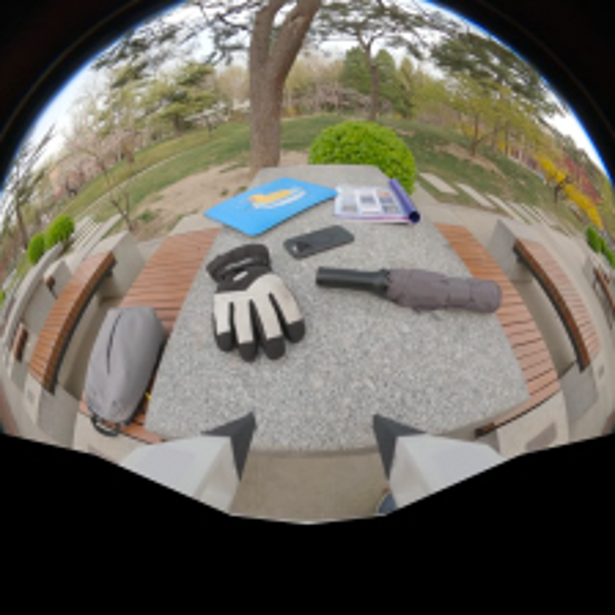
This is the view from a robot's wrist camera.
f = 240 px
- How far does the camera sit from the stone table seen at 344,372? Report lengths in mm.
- 306 mm
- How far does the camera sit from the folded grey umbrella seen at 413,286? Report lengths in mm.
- 356 mm
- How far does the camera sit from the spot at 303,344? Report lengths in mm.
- 340 mm
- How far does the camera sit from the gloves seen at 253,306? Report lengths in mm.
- 343 mm
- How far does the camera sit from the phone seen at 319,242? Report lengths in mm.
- 503 mm
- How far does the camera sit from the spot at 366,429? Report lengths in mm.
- 249 mm
